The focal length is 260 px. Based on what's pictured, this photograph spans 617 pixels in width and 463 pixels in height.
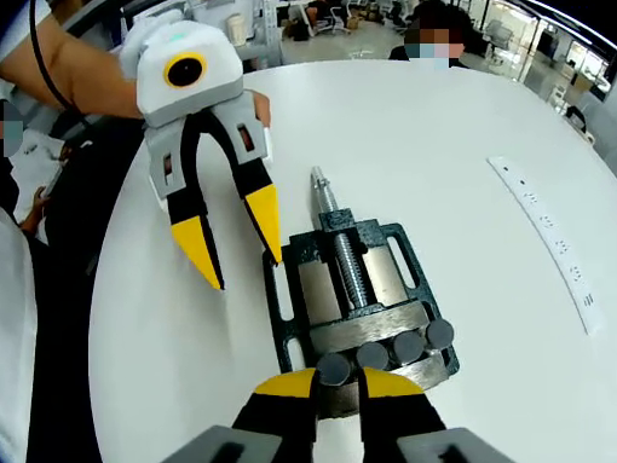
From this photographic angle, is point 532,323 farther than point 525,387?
Yes

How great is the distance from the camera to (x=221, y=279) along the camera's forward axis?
162mm

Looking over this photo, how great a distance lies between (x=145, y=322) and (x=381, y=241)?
243 mm

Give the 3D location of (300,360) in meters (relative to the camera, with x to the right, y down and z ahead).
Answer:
(-0.008, 0.101, 0.182)

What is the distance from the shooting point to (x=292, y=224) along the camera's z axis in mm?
259

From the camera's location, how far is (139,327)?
0.676ft

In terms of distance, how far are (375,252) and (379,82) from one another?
0.421 m

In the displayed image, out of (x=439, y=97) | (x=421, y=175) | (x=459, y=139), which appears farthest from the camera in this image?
(x=439, y=97)

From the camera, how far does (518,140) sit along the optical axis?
0.340 metres

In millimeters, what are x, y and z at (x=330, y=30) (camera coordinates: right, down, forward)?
(249, -3377, 3301)

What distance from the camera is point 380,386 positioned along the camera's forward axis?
0.269 feet

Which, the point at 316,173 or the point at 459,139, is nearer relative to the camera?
the point at 316,173

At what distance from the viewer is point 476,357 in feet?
0.539

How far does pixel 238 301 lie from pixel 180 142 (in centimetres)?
14.1

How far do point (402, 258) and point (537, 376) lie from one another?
0.191 meters

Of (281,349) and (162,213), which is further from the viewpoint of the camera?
(162,213)

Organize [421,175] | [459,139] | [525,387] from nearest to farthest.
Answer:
[525,387]
[421,175]
[459,139]

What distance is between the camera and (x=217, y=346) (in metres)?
0.194

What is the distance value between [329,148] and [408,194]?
12.1 cm

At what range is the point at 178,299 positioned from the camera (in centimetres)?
22.1

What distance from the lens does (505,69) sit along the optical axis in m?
2.767

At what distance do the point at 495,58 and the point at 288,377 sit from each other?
514.7cm

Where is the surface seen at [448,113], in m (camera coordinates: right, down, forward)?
(0.247, -0.223, 0.381)
